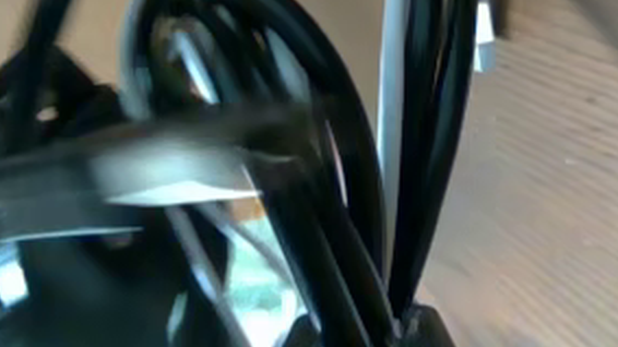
what is distance of the spot at (479, 225) to the camera
Report lengths in mm.
Roughly 261 mm from the viewpoint.
If you measured from the camera, would the spot at (612, 73) or the spot at (516, 145) be closer?
Closer: the spot at (612, 73)
From this vantage point, how far off is the spot at (3, 40), in mm?
It's about 737 mm away.
What's the depth of the spot at (555, 188) in this frame, in mm?
Close to 192 mm.
Find the depth of the spot at (79, 97). Report lengths in mm.
Roughly 178 mm.
